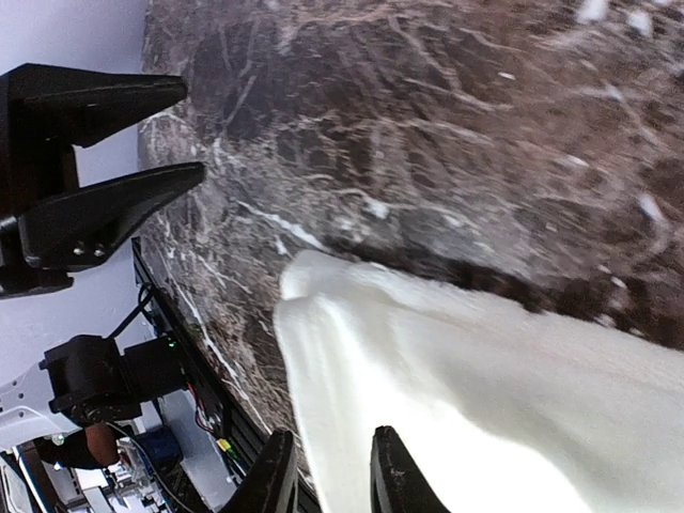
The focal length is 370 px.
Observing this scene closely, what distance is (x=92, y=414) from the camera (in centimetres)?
27.0

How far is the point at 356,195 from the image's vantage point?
0.474 feet

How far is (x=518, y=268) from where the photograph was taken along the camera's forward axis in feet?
0.330

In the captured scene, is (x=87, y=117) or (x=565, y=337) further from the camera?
(x=87, y=117)

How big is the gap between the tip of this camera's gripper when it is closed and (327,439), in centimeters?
4.4

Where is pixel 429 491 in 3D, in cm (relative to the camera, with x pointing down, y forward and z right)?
(4.7, 6.2, 2.0)

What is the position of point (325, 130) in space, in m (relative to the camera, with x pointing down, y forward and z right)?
(-0.054, 0.149, -0.003)

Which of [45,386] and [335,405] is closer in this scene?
[335,405]

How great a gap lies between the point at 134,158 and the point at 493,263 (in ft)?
1.500

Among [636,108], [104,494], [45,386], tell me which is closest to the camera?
[636,108]

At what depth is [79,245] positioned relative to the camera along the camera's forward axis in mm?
131

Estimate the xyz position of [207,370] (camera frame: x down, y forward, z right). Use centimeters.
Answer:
(11.0, 33.2, -12.1)

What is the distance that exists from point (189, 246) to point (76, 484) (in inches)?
131.05

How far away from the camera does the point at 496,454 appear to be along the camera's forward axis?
0.333 feet

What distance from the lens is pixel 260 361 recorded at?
242 mm

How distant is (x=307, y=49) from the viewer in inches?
5.72

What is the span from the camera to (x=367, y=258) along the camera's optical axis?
5.81 inches

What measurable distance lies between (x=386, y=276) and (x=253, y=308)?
13.0cm

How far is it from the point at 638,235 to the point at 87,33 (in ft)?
1.600

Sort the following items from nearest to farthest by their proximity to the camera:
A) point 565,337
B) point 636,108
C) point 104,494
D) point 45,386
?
1. point 636,108
2. point 565,337
3. point 45,386
4. point 104,494

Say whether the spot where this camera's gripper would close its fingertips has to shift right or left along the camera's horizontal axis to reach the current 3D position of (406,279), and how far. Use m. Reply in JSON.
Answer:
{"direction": "right", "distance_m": 0.024}

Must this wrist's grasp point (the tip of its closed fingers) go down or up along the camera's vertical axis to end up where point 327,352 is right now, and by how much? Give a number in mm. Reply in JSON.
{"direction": "up", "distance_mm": 18}

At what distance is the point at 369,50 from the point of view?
122 mm

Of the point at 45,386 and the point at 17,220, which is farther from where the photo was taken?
the point at 45,386

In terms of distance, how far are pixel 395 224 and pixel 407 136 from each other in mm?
33

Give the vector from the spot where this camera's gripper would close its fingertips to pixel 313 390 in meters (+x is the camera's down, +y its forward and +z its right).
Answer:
(-0.002, 0.038, -0.007)

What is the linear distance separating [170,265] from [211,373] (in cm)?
11.8
